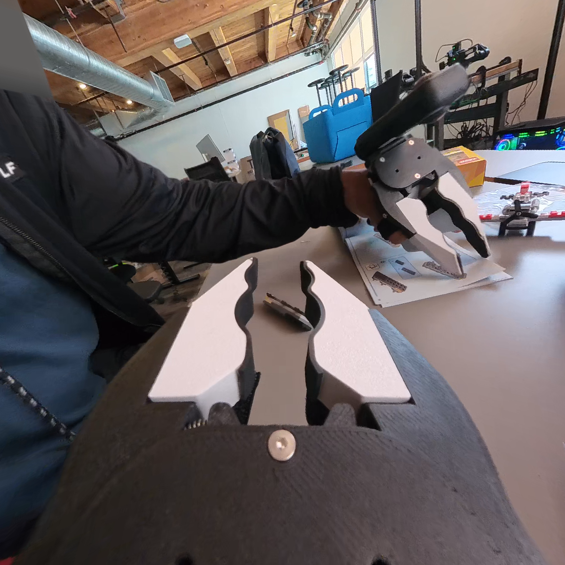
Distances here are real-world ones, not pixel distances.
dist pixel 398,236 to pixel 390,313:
4 in
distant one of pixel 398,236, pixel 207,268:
pixel 207,268
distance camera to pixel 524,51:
89 in
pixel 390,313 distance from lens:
10 in
